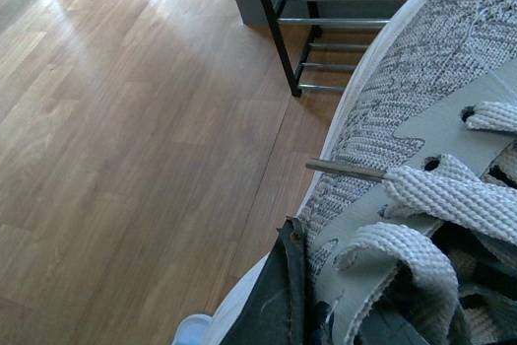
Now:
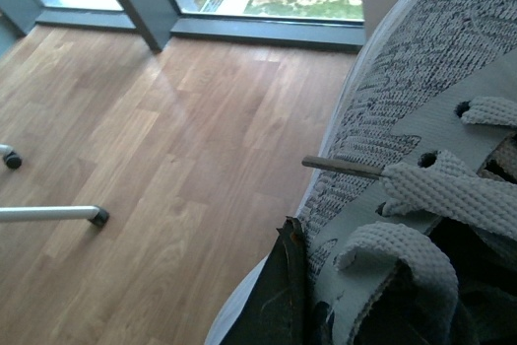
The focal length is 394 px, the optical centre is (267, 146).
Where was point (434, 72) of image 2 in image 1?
moved
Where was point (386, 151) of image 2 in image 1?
moved
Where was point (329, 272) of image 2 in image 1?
on the gripper
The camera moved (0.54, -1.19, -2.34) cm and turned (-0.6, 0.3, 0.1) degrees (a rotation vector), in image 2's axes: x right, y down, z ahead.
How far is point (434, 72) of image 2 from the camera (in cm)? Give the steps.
Same point in image 1: it moved, so can't triangulate
Estimated depth ≈ 9.3 cm
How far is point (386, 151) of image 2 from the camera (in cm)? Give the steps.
Same point in image 1: it moved, so can't triangulate
Estimated depth ≈ 8.7 cm
